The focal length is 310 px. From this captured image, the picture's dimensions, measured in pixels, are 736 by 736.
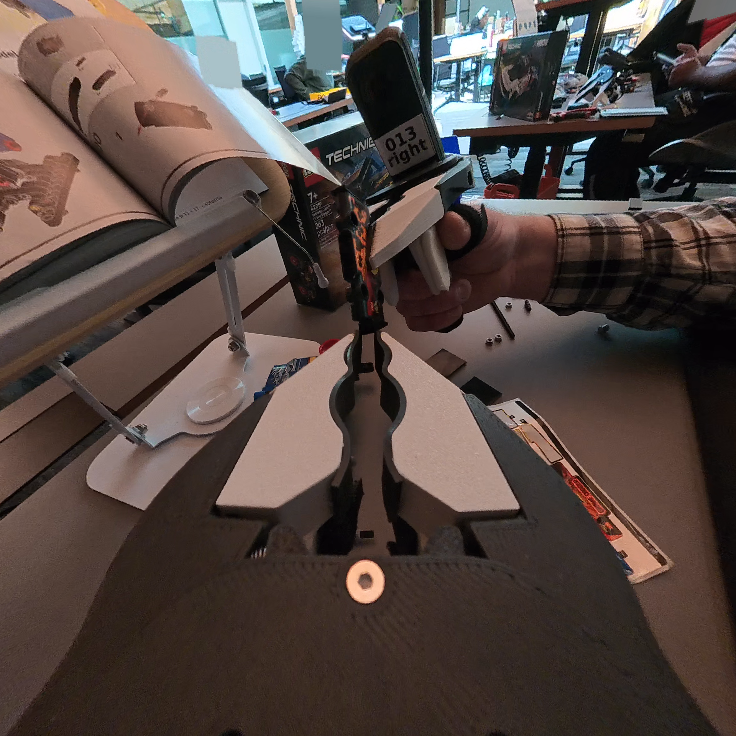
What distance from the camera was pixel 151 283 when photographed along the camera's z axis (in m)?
0.206

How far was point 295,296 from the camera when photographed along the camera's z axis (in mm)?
451

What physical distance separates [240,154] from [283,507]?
0.212 metres

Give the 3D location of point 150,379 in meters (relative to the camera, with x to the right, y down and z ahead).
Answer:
(-0.271, 0.015, 0.385)

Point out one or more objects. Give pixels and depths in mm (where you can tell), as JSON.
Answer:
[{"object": "instruction booklet", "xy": [99, 139], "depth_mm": 187}, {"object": "lego box", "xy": [314, 239], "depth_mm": 359}, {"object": "sticker sheet", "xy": [577, 489]}, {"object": "table", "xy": [597, 398], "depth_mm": 275}]

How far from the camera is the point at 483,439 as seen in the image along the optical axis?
0.261ft

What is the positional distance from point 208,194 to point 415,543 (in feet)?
0.989

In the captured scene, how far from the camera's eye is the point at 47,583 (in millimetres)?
231

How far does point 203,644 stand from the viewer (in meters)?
0.043

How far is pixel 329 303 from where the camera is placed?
421mm

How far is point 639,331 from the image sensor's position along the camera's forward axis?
32.5cm

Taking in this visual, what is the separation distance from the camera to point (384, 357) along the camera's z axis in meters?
0.115

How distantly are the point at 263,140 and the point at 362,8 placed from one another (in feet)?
21.107

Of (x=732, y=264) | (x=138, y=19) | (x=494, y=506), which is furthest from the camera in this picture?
(x=138, y=19)

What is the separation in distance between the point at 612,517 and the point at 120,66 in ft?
1.381

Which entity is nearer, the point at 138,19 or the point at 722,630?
the point at 722,630

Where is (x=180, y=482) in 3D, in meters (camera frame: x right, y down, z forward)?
(-0.042, 0.026, 0.069)
